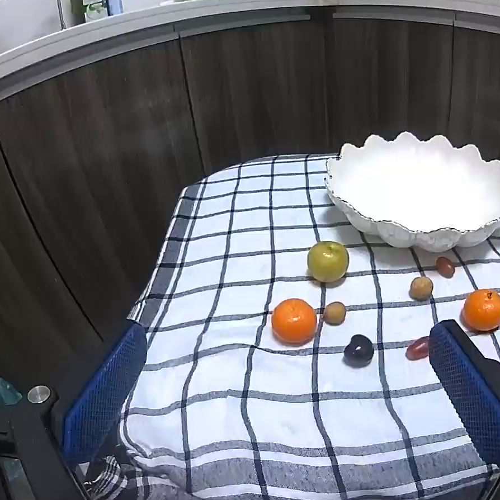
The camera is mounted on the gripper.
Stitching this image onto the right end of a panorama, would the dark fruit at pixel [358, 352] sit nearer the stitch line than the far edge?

No

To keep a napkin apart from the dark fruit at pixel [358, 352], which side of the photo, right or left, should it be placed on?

Left

